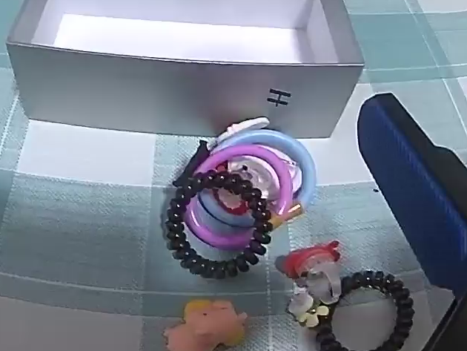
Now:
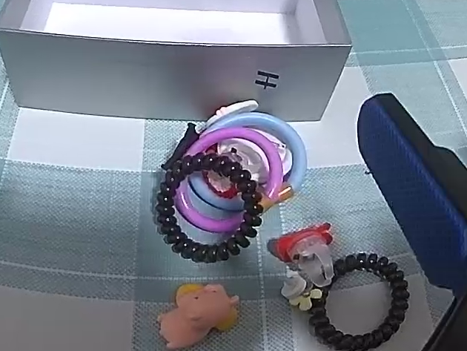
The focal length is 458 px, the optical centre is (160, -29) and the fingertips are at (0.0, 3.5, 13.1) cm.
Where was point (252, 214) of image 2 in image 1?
[261, 232]
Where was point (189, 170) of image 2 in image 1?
[200, 187]
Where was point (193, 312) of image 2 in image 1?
[200, 328]
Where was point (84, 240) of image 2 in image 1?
[92, 254]
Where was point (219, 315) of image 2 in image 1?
[227, 331]
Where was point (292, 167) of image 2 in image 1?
[302, 184]
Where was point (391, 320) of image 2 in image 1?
[395, 337]
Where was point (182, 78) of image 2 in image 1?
[194, 95]
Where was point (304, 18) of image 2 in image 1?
[315, 35]
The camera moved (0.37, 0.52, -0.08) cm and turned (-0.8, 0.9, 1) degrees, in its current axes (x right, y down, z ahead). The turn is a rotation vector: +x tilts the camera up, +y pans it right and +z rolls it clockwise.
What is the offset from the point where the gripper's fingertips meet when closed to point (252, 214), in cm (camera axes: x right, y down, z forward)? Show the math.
Same point in image 1: (261, 232)
Lens distortion: too large to triangulate
Depth ≈ 17.5 cm
Right of the camera ≈ 4.0 cm
Down from the camera ≈ 10.5 cm
Offset = (right, down, depth) - fingertips = (4.0, 10.5, 17.5) - (0.0, 3.5, 13.1) = (4.0, 7.0, 4.4) cm
Is that point where the fingertips would close? no
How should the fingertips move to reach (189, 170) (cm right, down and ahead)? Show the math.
Same point in image 1: (200, 187)
Lens distortion: too large to triangulate
Depth ≈ 19.4 cm
Right of the camera ≈ 1.3 cm
Down from the camera ≈ 9.0 cm
Offset = (right, down, depth) - fingertips = (1.3, 9.0, 19.4) - (0.0, 3.5, 13.1) = (1.3, 5.5, 6.3) cm
Is that point where the fingertips would close? no
